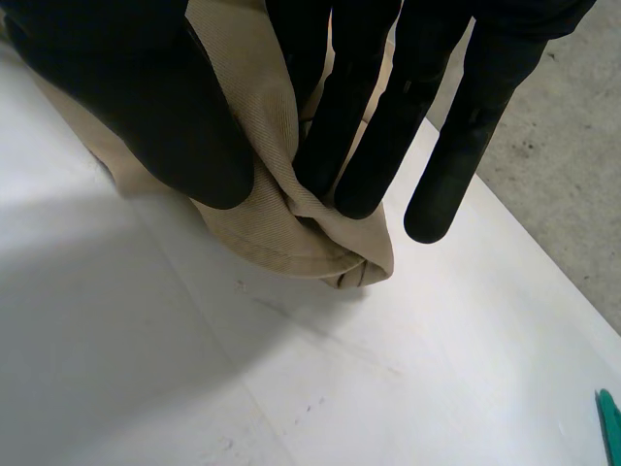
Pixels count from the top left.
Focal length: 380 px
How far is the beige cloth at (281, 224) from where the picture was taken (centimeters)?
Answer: 11.8 cm.
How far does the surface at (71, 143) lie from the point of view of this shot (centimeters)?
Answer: 13.8 cm.
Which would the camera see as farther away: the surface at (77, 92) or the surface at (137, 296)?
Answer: The surface at (137, 296).
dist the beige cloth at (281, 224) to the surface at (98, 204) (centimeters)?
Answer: 6.6 cm.
